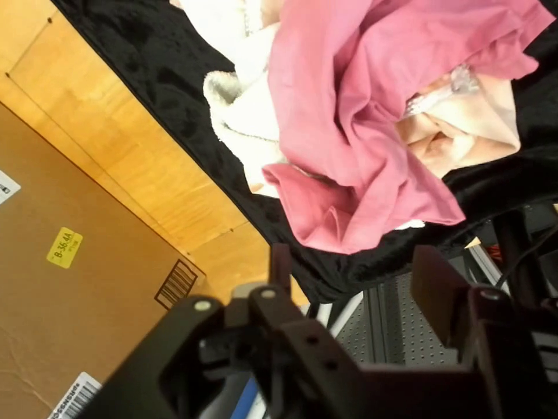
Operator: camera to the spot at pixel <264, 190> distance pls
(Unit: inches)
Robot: About 17.4 inches
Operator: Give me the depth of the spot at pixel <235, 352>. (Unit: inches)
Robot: About 4.6 inches
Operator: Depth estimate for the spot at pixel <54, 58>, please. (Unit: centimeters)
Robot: About 46.3 centimeters
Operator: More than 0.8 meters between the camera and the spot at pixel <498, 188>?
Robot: No
